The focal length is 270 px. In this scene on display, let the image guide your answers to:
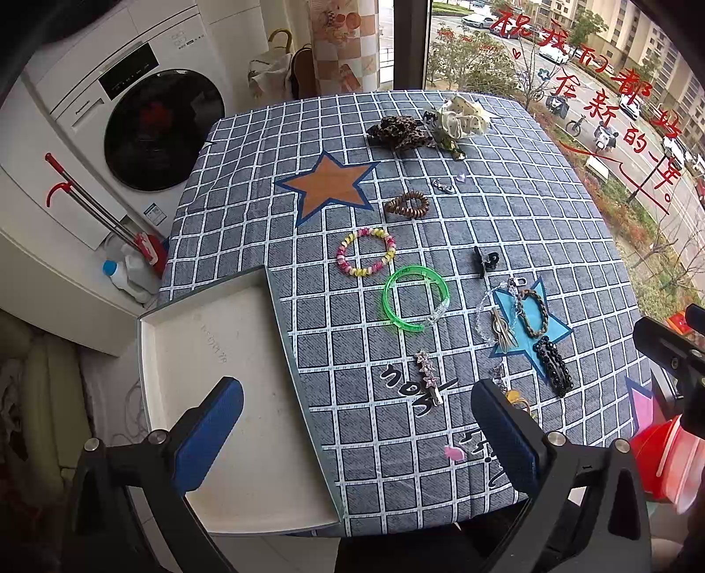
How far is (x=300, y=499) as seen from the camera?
9.26 inches

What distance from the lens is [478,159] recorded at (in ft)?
1.279

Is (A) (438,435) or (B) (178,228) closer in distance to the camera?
(A) (438,435)

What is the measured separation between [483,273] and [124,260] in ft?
4.032

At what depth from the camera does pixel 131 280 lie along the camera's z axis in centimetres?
83.9

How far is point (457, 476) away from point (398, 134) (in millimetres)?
477

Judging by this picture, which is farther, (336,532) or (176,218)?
(176,218)

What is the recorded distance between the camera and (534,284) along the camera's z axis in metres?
0.306

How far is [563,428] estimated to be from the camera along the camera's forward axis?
23.7cm

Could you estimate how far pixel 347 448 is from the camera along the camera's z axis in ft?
0.844

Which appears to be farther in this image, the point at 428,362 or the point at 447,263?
the point at 447,263

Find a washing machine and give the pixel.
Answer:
(146,128)

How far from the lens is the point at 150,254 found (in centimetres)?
79.6

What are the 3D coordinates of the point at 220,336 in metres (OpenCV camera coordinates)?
(-0.166, 0.044, 0.305)

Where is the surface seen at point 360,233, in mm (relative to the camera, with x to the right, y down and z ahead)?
(7, -86, 340)

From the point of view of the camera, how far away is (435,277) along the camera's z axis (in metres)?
0.309

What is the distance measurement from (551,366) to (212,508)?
453 millimetres

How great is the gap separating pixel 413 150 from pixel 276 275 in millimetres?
304
